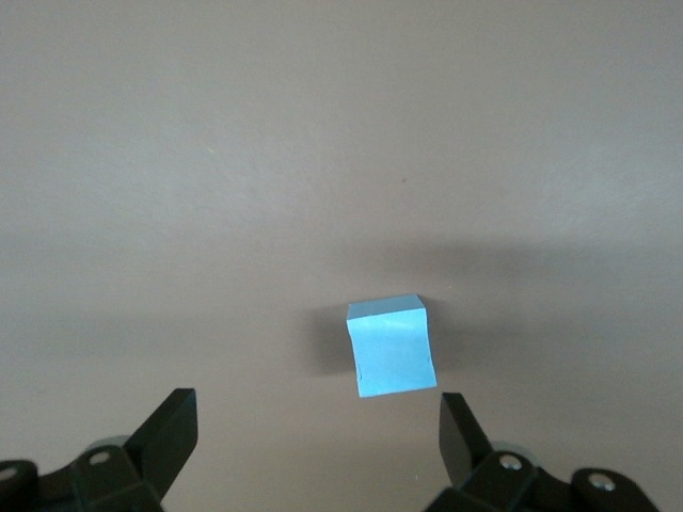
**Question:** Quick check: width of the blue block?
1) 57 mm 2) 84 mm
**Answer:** 1

